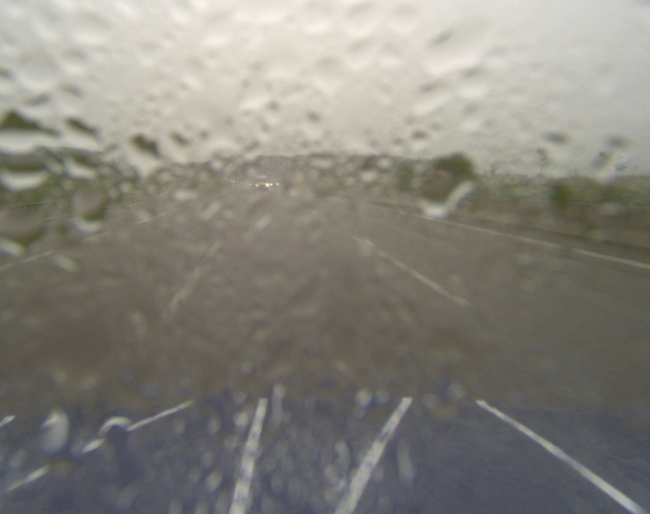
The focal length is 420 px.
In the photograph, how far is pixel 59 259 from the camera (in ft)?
30.2

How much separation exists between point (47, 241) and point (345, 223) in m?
9.89

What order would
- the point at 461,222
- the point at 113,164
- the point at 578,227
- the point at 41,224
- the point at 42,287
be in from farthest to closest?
the point at 113,164 → the point at 41,224 → the point at 461,222 → the point at 578,227 → the point at 42,287

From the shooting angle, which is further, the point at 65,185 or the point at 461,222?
the point at 65,185

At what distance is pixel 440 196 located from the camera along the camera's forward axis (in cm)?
1861

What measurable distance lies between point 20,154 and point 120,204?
8828 mm

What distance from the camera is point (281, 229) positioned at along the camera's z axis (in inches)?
550

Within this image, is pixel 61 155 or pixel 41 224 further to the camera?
pixel 61 155

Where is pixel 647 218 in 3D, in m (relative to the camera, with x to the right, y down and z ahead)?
(6.06, -0.83, 9.14)

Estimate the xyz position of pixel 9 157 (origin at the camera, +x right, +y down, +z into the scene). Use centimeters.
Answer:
(-2398, -726, 2825)

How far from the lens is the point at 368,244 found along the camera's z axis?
1081 centimetres

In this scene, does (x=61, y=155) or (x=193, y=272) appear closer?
(x=193, y=272)

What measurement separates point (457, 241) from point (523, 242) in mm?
1458

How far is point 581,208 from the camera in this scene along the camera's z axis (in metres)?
10.9

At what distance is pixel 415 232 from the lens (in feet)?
43.4

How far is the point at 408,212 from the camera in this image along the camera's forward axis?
20186 mm

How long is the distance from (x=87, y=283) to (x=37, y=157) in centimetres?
3441

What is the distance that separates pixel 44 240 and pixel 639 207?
1545 centimetres

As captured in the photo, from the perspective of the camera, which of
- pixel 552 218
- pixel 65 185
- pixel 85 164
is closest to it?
pixel 552 218

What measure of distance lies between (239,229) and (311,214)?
559cm

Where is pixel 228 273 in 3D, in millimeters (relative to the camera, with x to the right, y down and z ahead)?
(-1849, 292, 7784)

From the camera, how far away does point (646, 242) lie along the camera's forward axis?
30.0 feet

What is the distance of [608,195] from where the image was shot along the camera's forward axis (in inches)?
424
